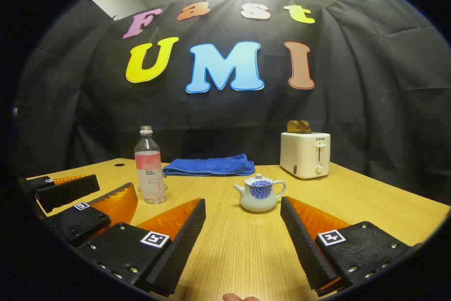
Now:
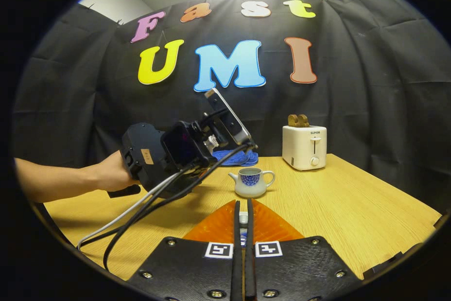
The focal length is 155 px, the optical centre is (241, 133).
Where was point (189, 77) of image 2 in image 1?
[182, 77]
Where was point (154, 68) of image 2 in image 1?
[144, 66]
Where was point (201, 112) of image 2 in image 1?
[192, 115]
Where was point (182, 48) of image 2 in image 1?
[176, 46]
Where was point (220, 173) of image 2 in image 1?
[217, 184]
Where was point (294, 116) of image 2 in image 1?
[295, 122]
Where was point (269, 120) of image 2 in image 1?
[265, 126]
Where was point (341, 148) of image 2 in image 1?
[338, 156]
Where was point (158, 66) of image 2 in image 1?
[149, 64]
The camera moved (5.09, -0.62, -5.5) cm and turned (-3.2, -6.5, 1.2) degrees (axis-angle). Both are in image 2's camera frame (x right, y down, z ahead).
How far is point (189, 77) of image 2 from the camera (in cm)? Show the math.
In image 1: (182, 77)
Lens distortion: too large to triangulate
Depth by eye ~ 68.3 cm
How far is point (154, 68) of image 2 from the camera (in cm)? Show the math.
In image 1: (144, 66)
Lens distortion: too large to triangulate
Depth by eye ~ 68.2 cm
